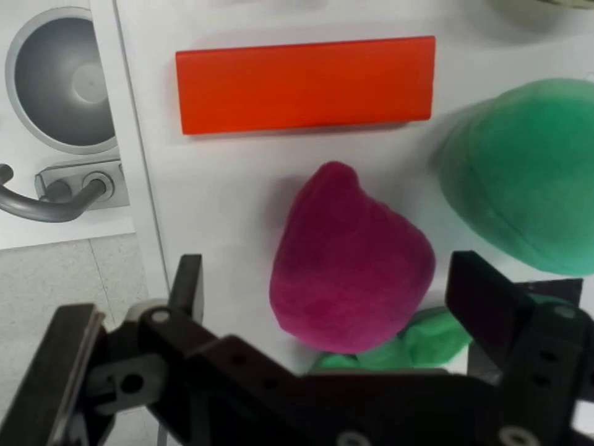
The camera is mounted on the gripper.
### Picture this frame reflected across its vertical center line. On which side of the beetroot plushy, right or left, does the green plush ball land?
left

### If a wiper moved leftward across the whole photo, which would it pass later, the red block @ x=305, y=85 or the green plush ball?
the red block

